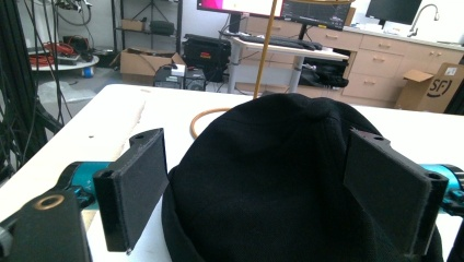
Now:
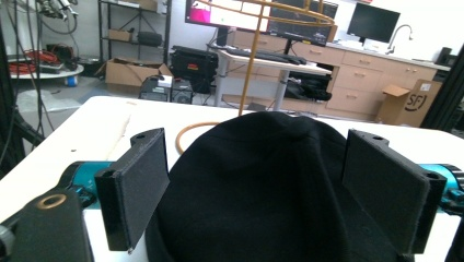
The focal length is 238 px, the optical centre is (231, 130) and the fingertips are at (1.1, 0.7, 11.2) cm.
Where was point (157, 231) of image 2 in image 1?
[173, 213]
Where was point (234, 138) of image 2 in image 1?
[250, 121]
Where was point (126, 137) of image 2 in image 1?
[141, 123]
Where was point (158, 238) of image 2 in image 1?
[174, 220]
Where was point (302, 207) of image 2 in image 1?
[321, 189]
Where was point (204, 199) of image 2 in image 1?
[219, 182]
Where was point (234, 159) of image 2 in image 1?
[251, 143]
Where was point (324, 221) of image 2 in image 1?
[345, 203]
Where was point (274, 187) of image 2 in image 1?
[291, 169]
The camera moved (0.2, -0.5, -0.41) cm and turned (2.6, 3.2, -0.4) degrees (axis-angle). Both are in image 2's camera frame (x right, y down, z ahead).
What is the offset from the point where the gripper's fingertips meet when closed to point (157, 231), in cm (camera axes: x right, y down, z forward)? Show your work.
In image 1: (173, 213)
Lens distortion: small
Without the rotation = (173, 213) rotated by (-2.6, -3.2, 0.4) degrees = (157, 226)
Parallax in y = 226 − 231 = -5 px, too small to triangulate
Depth ≈ 15.8 cm
Right of the camera = (x − centre x) × depth / focal length = (157 − 231) × 15.8 / 238 = -4.9 cm
Down from the camera = (y − centre y) × depth / focal length = (231 − 130) × 15.8 / 238 = 6.7 cm
Offset = (right, down, depth) − fingertips = (-4.9, 6.7, 15.8) − (1.1, 0.7, 11.2) = (-6.0, 6.0, 4.6) cm
If I closed now, would that point be between the fingertips? no
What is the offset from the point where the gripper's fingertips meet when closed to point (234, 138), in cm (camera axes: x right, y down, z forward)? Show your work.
In image 1: (250, 121)
Lens distortion: small
Without the rotation = (250, 121) rotated by (-2.6, -3.2, 0.4) degrees = (237, 132)
Parallax in y = 132 − 138 = -6 px, too small to triangulate
Depth ≈ 19.3 cm
Right of the camera = (x − centre x) × depth / focal length = (234 − 231) × 19.3 / 238 = 0.2 cm
Down from the camera = (y − centre y) × depth / focal length = (138 − 130) × 19.3 / 238 = 0.6 cm
Offset = (right, down, depth) − fingertips = (0.2, 0.6, 19.3) − (1.1, 0.7, 11.2) = (-0.9, -0.1, 8.1) cm
If I closed now, would that point be between the fingertips? no
